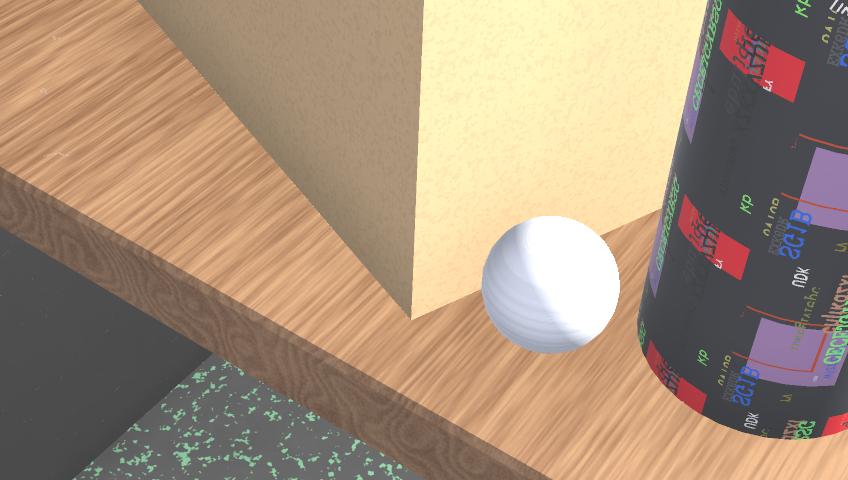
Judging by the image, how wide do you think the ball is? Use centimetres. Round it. Approximately 4 cm.
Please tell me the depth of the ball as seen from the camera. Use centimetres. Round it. The ball sits about 32 cm away.
